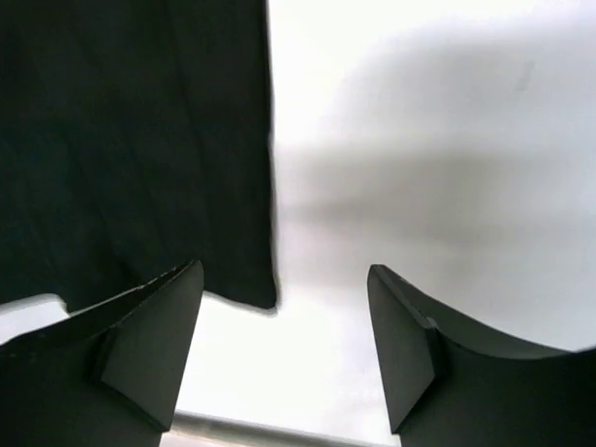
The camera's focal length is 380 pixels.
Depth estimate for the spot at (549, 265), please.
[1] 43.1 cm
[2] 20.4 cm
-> [2] 20.4 cm
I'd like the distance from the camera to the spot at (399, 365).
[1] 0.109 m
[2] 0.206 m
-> [1] 0.109 m
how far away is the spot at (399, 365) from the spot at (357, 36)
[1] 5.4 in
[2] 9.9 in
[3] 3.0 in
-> [1] 5.4 in
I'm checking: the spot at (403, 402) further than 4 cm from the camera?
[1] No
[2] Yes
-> [2] Yes
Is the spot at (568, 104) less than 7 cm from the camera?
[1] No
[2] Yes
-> [1] No
